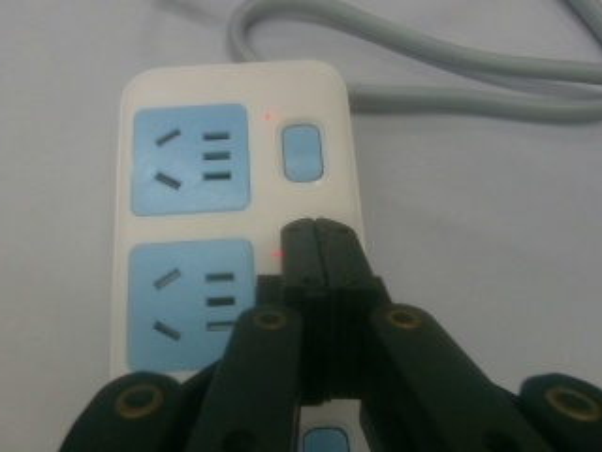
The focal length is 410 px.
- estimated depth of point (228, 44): 6 in.
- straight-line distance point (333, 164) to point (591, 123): 4 in.
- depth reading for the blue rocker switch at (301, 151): 5 in.
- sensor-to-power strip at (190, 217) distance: 4 in.
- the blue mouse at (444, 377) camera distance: Not in this picture.
